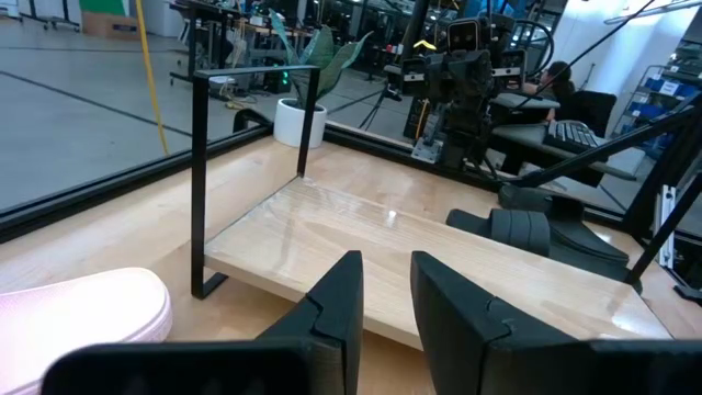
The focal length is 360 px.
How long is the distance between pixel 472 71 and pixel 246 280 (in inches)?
16.43

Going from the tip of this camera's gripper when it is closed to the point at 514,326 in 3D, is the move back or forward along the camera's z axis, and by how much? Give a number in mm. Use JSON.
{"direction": "back", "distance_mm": 47}

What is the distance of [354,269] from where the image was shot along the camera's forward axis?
90 mm

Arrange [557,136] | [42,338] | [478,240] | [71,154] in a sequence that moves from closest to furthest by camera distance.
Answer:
[42,338] < [478,240] < [557,136] < [71,154]

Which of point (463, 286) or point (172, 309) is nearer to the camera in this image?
point (463, 286)

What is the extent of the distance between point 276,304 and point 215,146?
344 mm

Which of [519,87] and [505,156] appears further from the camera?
[505,156]

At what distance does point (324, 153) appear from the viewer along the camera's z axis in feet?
2.254

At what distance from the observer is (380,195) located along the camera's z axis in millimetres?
566

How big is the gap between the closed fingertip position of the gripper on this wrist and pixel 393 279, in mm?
194

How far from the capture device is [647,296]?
1.521 feet

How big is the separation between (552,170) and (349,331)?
0.717m

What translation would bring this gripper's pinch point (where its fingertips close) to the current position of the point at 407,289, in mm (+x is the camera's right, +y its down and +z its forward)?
(34, 53, 181)

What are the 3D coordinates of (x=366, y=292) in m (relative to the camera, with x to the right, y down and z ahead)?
(0.010, 0.070, 0.274)

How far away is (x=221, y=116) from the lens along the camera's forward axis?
3.544 m

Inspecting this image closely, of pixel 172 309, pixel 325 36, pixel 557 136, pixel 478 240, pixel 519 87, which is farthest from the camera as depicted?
pixel 557 136

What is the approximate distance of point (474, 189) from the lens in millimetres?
699

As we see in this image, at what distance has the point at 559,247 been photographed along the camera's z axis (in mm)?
476

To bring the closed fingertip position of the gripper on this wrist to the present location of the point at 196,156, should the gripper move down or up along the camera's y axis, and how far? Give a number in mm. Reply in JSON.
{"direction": "up", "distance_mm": 50}

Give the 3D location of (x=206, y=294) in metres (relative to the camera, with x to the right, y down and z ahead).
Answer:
(-0.122, 0.078, 0.294)

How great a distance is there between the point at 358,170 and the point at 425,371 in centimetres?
41.6

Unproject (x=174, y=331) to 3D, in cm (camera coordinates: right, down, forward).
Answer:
(-13.0, 9.5, 25.7)

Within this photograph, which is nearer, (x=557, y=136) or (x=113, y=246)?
(x=113, y=246)

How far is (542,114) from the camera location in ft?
3.984

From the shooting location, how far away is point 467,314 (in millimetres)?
67

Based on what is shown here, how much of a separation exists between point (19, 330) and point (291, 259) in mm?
168

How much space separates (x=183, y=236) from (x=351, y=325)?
1.130ft
